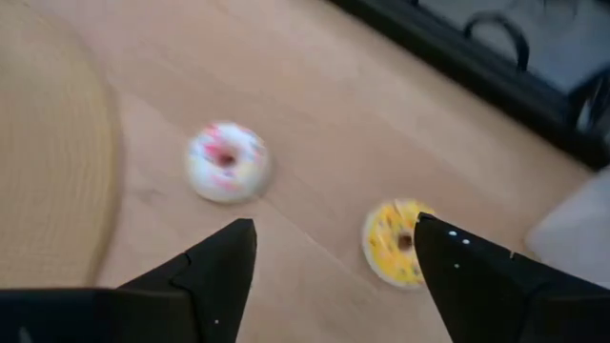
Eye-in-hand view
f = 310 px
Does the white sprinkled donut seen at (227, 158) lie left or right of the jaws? Left.
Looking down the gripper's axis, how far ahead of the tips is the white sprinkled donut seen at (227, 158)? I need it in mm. Around 77 millimetres.
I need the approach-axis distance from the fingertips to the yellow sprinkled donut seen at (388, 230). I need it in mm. Around 57 millimetres.
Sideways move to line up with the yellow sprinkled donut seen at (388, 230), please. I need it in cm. 3.5 centimetres right.
